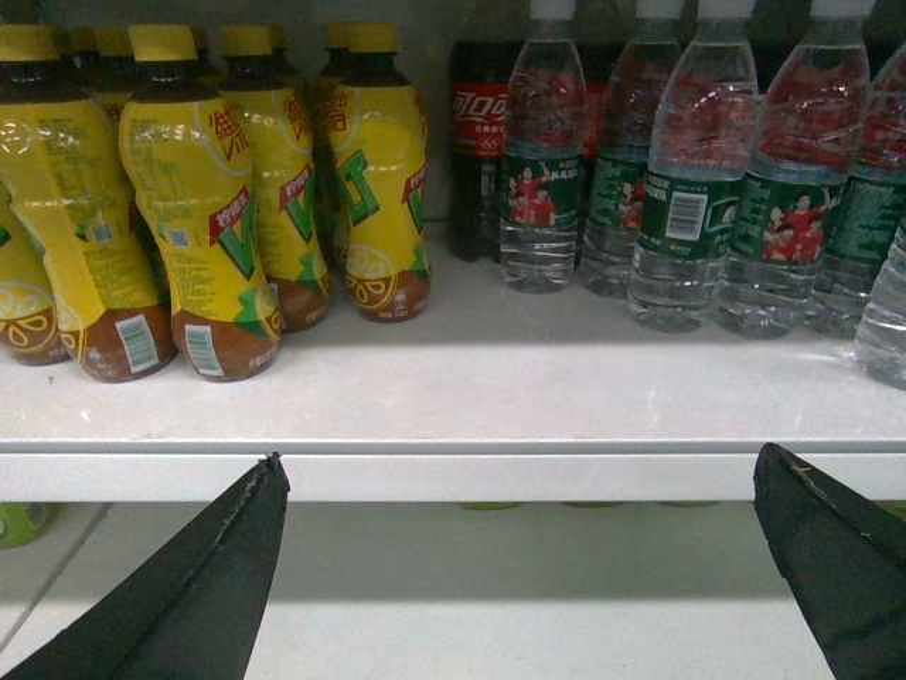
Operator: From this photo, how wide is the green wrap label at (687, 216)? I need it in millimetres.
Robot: 59 mm
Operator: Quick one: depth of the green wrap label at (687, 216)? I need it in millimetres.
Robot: 384 mm
